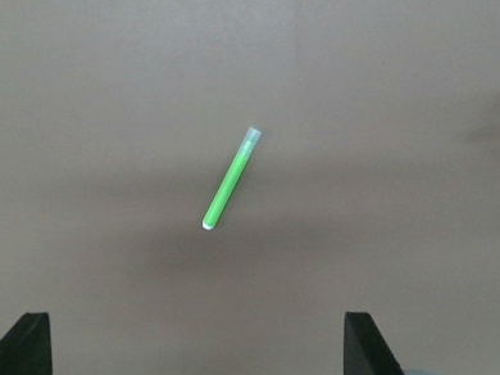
1. Is the green pen @ <231, 180> at a distance of less than 89 cm from the tips of the gripper fingers? Answer yes or no.
Yes.
